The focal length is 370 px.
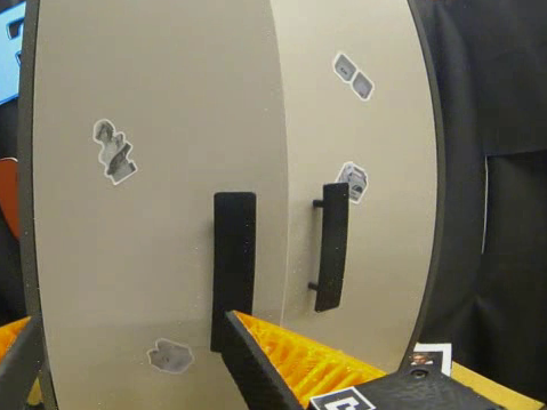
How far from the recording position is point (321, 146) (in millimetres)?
352

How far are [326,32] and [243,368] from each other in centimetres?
35.8

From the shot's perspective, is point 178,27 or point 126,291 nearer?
point 178,27

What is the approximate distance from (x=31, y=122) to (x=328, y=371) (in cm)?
37.9

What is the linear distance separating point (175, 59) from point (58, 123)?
0.476 ft

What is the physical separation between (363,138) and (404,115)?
0.09 meters

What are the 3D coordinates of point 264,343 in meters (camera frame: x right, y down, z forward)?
(0.001, 0.063, 0.141)

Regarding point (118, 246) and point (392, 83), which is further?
point (392, 83)

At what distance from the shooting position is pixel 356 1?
38.3 cm

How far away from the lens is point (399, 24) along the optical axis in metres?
0.43

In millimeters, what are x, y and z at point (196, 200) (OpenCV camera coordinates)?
(-67, -4, 316)

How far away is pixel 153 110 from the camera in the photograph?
1.006 ft

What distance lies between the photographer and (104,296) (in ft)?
1.10

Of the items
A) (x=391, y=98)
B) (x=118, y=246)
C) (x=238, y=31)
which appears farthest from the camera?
(x=391, y=98)

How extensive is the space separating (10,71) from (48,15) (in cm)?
76.6

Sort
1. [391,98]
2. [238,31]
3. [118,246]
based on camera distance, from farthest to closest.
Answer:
[391,98] → [118,246] → [238,31]

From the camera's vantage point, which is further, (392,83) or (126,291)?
(392,83)

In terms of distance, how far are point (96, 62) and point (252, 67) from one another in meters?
0.16

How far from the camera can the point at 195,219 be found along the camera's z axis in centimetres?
31.9

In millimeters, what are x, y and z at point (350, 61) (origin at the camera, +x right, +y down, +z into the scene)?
(96, -170, 373)

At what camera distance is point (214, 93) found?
0.30 meters

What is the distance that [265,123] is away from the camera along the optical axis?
303 millimetres

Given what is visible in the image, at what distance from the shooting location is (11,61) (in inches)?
31.66
